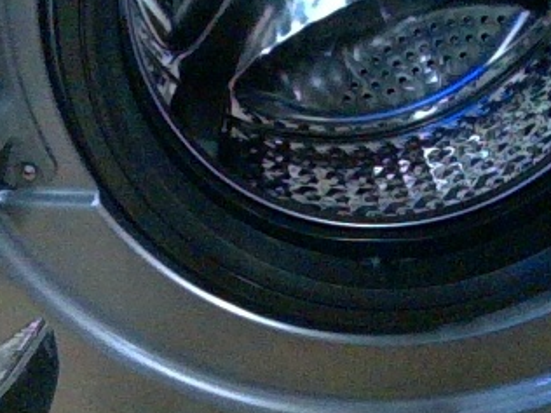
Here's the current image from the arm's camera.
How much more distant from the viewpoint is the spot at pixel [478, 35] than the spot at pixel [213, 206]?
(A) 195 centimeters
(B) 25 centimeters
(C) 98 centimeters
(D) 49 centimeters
B
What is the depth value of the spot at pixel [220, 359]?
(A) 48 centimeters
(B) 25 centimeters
A
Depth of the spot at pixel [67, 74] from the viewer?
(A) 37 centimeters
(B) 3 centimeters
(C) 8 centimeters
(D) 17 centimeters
A
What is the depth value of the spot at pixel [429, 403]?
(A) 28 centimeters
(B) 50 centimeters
B
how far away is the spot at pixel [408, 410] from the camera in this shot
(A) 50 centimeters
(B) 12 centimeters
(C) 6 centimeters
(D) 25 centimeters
A
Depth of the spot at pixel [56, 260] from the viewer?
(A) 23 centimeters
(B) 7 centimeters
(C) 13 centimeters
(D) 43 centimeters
D
